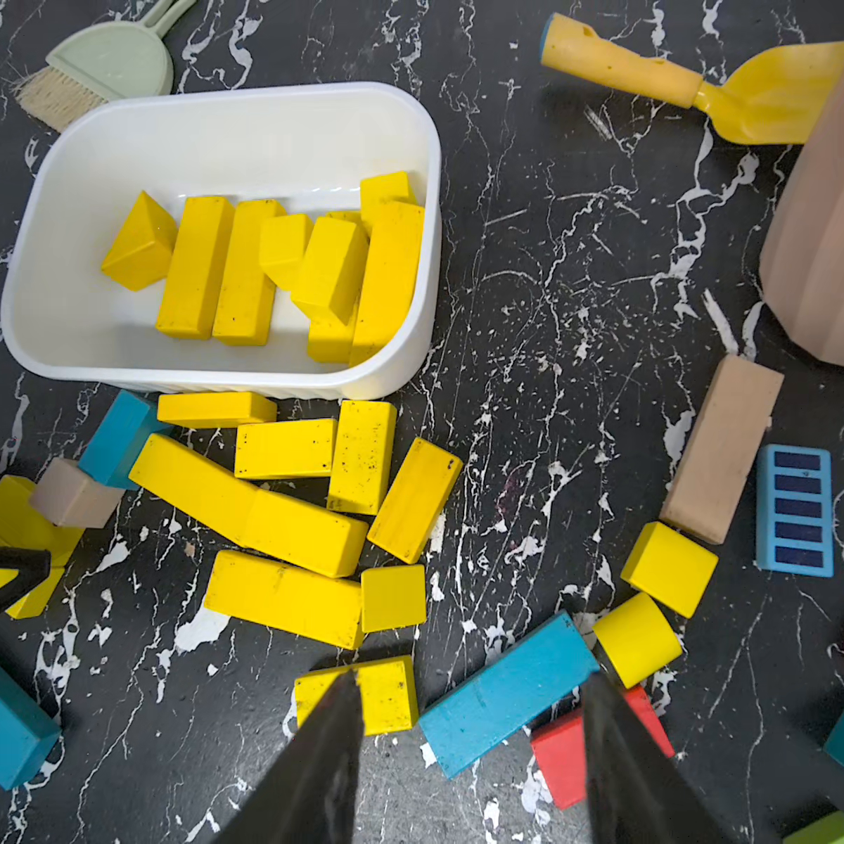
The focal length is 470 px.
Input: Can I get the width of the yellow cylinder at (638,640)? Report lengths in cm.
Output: 3.1 centimeters
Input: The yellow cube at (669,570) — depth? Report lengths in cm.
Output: 21.9 centimeters
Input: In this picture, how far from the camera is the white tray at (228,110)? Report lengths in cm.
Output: 27.8 centimeters
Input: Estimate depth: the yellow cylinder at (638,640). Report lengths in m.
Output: 0.217 meters
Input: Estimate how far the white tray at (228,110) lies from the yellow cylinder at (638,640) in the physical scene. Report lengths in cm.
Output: 34.9 centimeters
